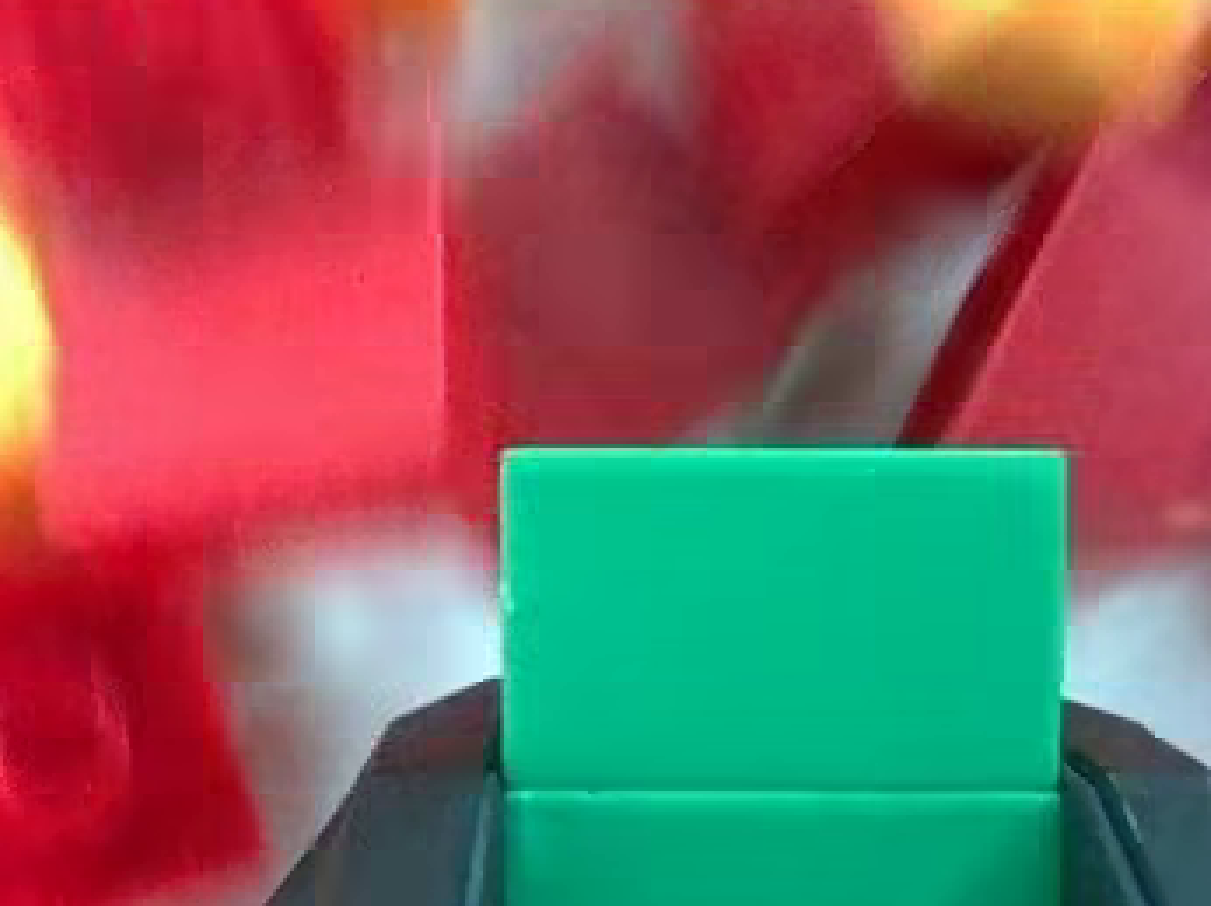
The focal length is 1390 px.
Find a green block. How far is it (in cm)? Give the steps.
Pixel: (785, 771)
Opposite edges: (505, 806), (1058, 806)
Span in pixels = 1058 − 505 = 553 px
Real span ≈ 3.1 cm
Depth = focal length × real span / span in pixels = 1390 × 3.1 / 553 = 7.8 cm
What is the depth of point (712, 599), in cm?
7.9
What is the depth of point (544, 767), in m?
0.079
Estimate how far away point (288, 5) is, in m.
0.104
